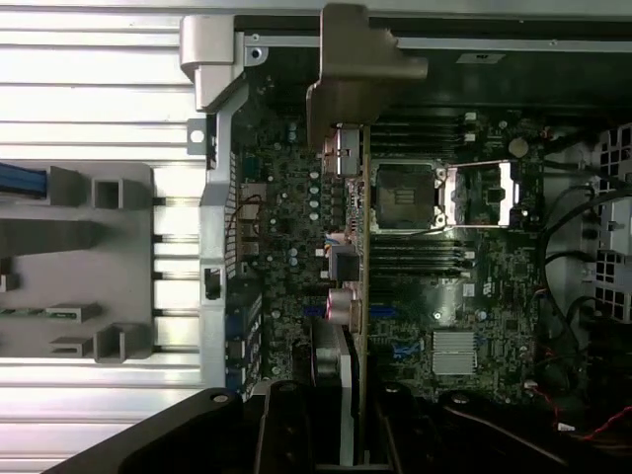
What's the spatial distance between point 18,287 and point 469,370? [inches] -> Around 19.0 inches.
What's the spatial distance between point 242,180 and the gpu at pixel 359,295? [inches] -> Around 10.7 inches.
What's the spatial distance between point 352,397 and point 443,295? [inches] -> Around 12.0 inches.
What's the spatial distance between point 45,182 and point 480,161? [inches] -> Around 16.8 inches.
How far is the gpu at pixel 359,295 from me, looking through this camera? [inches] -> Around 5.0 inches.
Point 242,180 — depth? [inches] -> Around 14.7 inches.
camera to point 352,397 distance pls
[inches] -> Around 4.6 inches.
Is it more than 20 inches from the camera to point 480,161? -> No.
